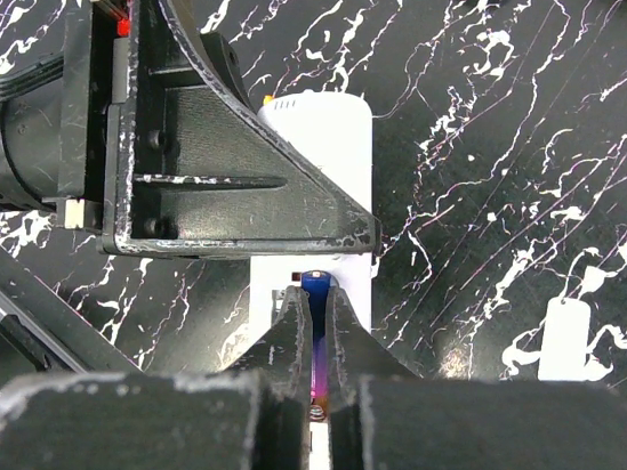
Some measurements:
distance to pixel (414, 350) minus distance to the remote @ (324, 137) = 16.1 centimetres
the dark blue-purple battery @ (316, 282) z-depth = 14.8 centimetres
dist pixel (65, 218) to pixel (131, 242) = 2.1 centimetres
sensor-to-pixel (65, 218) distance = 13.9 centimetres
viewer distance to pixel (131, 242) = 14.2 centimetres
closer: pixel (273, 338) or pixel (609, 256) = pixel (273, 338)
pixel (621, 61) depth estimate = 32.7 centimetres
